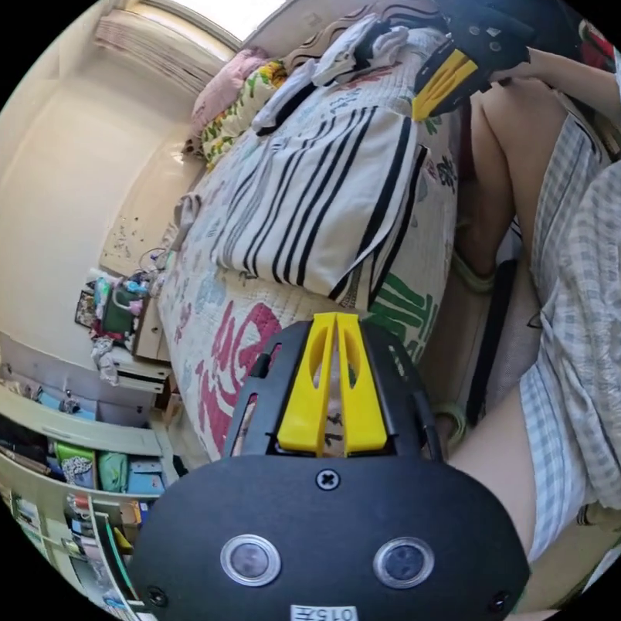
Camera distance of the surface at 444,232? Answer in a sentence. The surface at 444,232 lies at roughly 12.8 inches from the camera.
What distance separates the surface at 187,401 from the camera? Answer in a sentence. Measured from the camera, the surface at 187,401 is 14.7 inches away.
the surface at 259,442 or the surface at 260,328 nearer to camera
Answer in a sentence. From the camera's viewpoint, the closer of the surface at 259,442 and the surface at 260,328 is the surface at 259,442.
